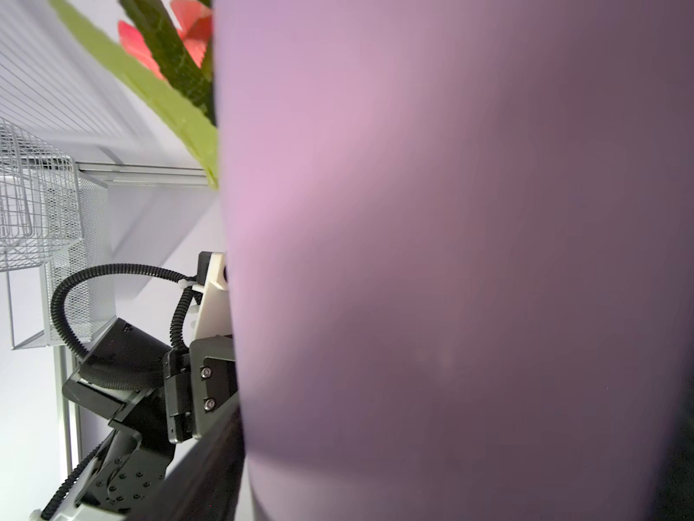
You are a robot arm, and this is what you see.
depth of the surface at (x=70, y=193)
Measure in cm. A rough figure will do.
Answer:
45
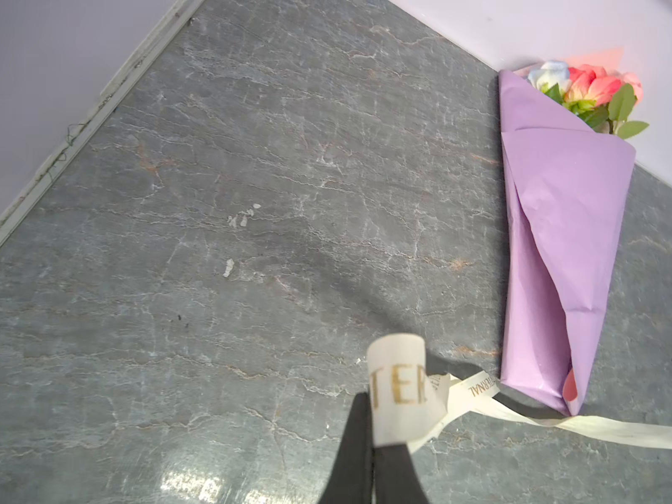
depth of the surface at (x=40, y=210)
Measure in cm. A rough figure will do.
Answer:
28
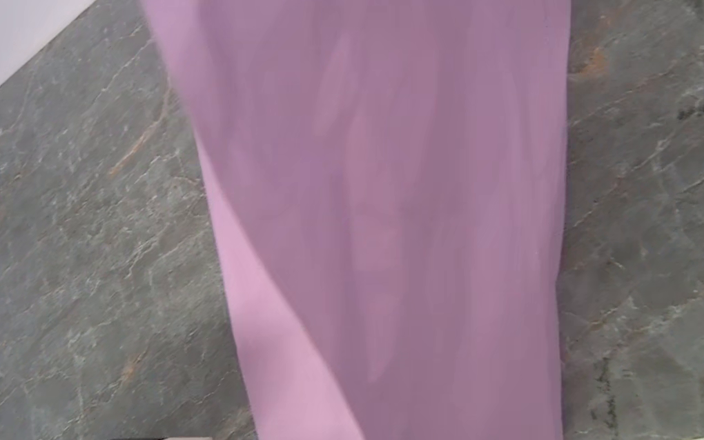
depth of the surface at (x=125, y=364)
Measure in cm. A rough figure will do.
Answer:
39
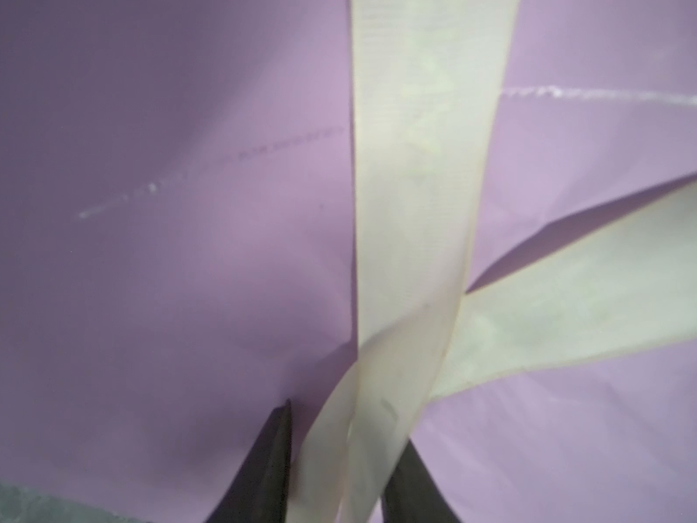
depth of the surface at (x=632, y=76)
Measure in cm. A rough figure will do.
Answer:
7
